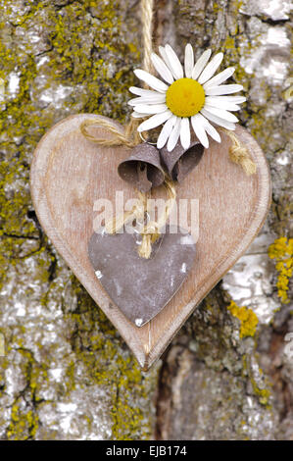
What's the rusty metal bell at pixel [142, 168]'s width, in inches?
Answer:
0.8 inches
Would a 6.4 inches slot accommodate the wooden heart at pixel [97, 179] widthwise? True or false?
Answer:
true
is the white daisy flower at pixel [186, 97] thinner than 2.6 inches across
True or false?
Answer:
true
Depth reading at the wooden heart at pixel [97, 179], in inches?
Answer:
12.5 inches
